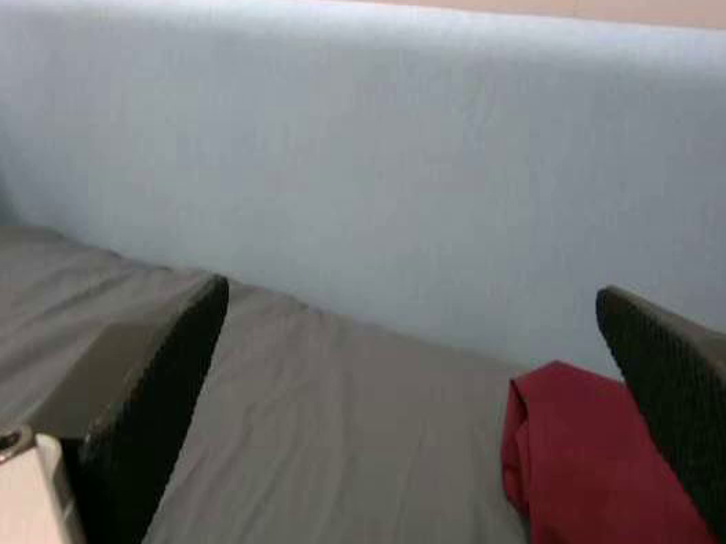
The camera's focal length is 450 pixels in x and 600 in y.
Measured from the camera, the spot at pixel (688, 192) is 44 centimeters away.
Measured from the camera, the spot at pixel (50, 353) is 51 centimeters away.
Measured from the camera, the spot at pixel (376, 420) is 46 centimeters away.
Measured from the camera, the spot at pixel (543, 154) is 47 centimeters away.
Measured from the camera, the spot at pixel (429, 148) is 50 centimeters away.
